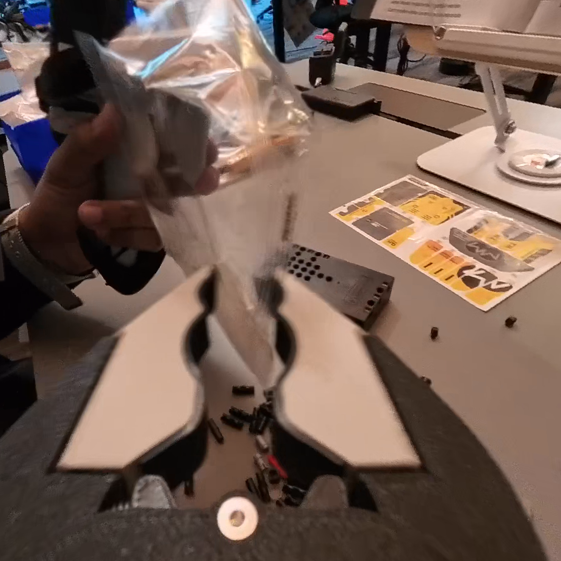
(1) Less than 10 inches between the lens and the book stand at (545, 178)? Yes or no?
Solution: No
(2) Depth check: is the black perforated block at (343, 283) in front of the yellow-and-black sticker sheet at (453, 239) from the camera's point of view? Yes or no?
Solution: Yes
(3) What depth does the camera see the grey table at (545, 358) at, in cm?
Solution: About 26 centimetres
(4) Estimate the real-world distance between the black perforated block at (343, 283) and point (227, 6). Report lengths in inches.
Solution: About 8 inches
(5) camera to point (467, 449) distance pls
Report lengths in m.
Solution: About 0.07 metres
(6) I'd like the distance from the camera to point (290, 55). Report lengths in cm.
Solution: About 403 centimetres
